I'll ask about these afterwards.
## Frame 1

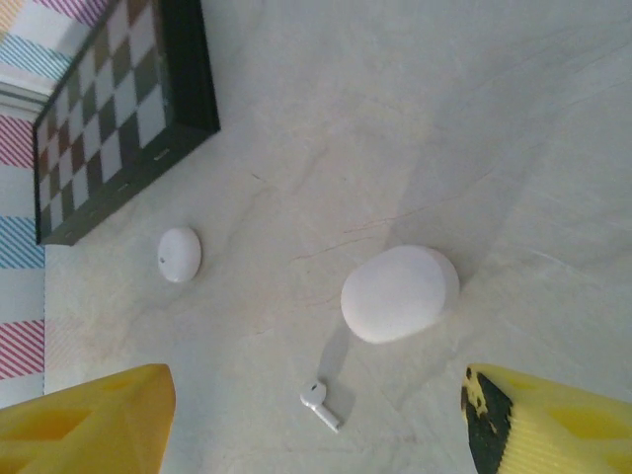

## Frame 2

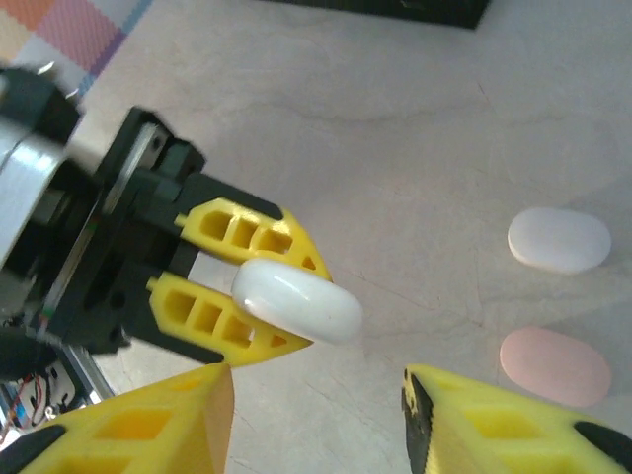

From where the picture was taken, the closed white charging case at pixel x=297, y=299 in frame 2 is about 124 mm away.
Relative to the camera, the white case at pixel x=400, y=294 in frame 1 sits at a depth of 182 mm.
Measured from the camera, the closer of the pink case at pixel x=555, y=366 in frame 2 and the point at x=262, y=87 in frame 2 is the pink case at pixel x=555, y=366 in frame 2.
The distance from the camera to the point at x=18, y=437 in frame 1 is 62 mm.
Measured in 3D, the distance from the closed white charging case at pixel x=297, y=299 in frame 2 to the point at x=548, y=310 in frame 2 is 225 mm.
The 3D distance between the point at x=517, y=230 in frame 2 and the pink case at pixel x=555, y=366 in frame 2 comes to 90 mm.
